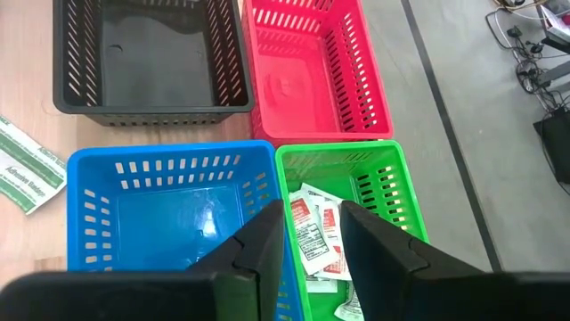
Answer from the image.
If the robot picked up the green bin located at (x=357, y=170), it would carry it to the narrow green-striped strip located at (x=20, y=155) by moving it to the left in the frame.
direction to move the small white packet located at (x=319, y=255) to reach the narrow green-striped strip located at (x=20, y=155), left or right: left
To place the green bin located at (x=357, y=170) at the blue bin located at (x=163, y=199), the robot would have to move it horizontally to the left in the image.
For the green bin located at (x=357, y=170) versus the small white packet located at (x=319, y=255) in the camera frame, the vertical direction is up.
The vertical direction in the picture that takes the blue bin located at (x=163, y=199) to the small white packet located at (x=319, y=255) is down.
